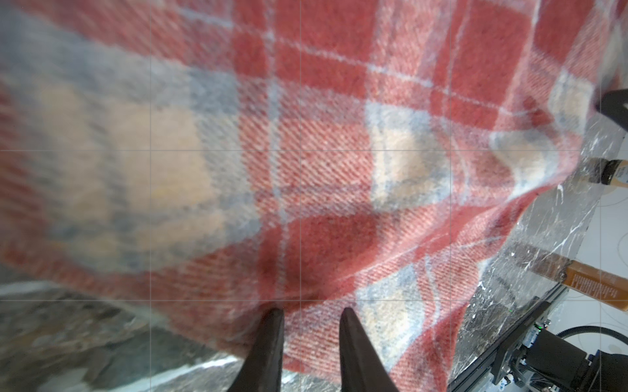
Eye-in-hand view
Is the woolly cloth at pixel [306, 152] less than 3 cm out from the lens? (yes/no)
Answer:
No
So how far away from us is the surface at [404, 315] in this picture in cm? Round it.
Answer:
Around 14 cm
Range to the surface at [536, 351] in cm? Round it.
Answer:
Around 35 cm
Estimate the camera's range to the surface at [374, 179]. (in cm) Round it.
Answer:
Around 9 cm
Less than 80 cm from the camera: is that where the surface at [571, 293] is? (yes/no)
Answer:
Yes
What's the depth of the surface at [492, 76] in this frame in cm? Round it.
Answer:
Around 11 cm
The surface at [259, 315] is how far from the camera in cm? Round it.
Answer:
Around 9 cm
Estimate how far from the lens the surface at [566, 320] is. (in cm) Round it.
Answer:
Around 54 cm
